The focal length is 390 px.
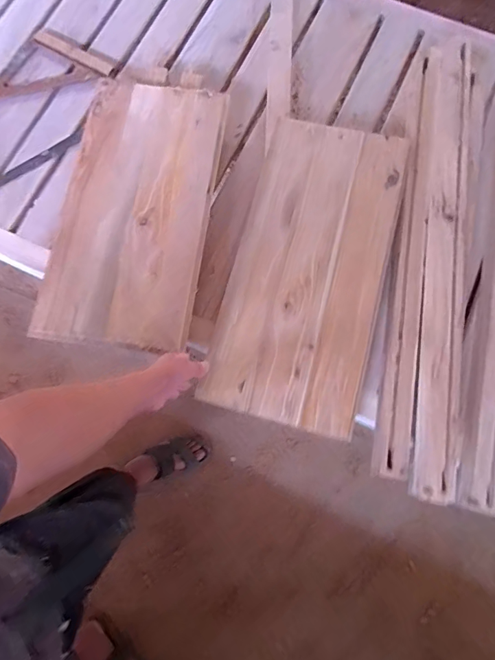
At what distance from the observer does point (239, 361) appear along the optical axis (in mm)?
758

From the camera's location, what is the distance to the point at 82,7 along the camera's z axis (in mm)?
1007

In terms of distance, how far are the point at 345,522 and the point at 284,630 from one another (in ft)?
1.188

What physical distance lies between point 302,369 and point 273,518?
703 millimetres

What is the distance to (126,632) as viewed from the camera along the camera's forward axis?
3.491ft

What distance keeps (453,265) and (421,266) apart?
0.190ft

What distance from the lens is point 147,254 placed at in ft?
2.559

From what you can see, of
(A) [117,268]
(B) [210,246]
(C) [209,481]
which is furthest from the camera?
(C) [209,481]

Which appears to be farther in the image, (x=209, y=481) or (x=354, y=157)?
(x=209, y=481)

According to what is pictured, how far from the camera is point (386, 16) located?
1018mm

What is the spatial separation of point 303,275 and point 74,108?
0.672m

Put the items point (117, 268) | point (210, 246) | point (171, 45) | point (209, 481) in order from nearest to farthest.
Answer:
point (117, 268)
point (210, 246)
point (171, 45)
point (209, 481)

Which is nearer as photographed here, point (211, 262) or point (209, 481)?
point (211, 262)

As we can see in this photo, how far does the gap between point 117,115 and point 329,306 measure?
0.635m

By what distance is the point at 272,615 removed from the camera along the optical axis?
1.163 meters

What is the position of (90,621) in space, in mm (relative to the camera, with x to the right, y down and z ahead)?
(-434, 802, 1057)

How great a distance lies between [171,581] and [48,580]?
2.481 feet

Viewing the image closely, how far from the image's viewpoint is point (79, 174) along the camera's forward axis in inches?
33.01

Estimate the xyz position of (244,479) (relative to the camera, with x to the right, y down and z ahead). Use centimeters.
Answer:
(-1.1, 47.9, 123.8)

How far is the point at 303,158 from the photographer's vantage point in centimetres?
85.0

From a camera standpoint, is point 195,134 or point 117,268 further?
point 195,134

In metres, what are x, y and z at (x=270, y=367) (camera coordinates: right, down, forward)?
(0.043, 0.072, 0.744)

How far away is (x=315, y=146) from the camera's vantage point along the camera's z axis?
2.782ft
